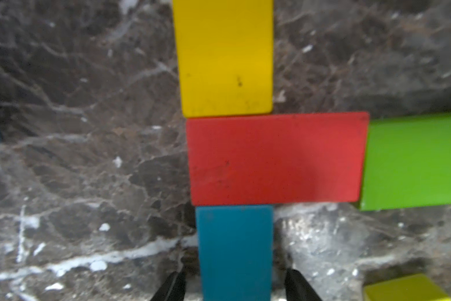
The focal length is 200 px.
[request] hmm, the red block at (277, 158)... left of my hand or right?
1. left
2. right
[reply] 2
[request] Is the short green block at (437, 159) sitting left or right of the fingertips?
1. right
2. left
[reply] 1
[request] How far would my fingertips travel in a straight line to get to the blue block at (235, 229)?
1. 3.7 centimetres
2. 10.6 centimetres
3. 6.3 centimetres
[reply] 1
